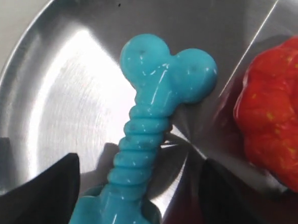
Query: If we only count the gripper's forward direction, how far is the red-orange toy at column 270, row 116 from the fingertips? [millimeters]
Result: about 11 mm
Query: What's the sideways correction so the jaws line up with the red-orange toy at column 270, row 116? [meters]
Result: 0.063 m to the right
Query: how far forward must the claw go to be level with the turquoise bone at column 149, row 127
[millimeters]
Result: about 30 mm
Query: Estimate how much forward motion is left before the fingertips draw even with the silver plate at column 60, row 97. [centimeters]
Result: about 6.3 cm
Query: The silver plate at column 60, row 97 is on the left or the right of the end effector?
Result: left
